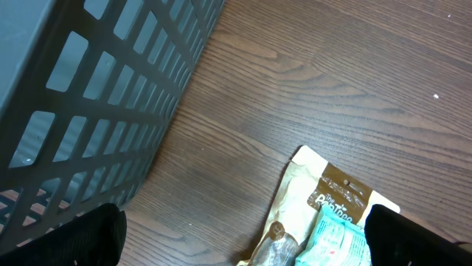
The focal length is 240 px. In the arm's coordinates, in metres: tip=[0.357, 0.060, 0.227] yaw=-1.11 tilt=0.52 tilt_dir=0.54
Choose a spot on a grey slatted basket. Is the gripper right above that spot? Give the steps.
Grey slatted basket: pixel (110, 106)
Spot straight below the gripper: (243, 169)
Gap right in the image ≈ -0.086 m
Gap up in the image ≈ 0.055 m
Image right, in the arm's axes = (cos(yaw), sin(yaw)) = (cos(-1.11), sin(-1.11)) = (0.445, -0.896)
Image up, in the arm's axes = (-sin(yaw), cos(yaw)) = (0.896, 0.445)
Move = gap right * image right + gap up * image up = -0.086 * (0.445, -0.896) + 0.055 * (0.896, 0.445) = (0.011, 0.102) m
Goal = tip + move = (0.357, 0.060) + (0.011, 0.102) = (0.368, 0.162) m
Length of the move = sqrt(0.011^2 + 0.102^2) = 0.103 m
Lined up (within 0.02 m)? 0.103 >= 0.02, so no
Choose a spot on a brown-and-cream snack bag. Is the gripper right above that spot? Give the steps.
Brown-and-cream snack bag: pixel (317, 185)
Spot straight below the gripper: (243, 169)
Gap right in the image ≈ 0.096 m
Gap up in the image ≈ -0.019 m
Image right, in the arm's axes = (cos(yaw), sin(yaw)) = (cos(-1.11), sin(-1.11)) = (0.445, -0.896)
Image up, in the arm's axes = (-sin(yaw), cos(yaw)) = (0.896, 0.445)
Move = gap right * image right + gap up * image up = 0.096 * (0.445, -0.896) + (-0.019) * (0.896, 0.445) = (0.026, -0.094) m
Goal = tip + move = (0.357, 0.060) + (0.026, -0.094) = (0.383, -0.034) m
Length of the move = sqrt(0.026^2 + (-0.094)^2) = 0.098 m
Lined up (within 0.02 m)? 0.098 >= 0.02, so no
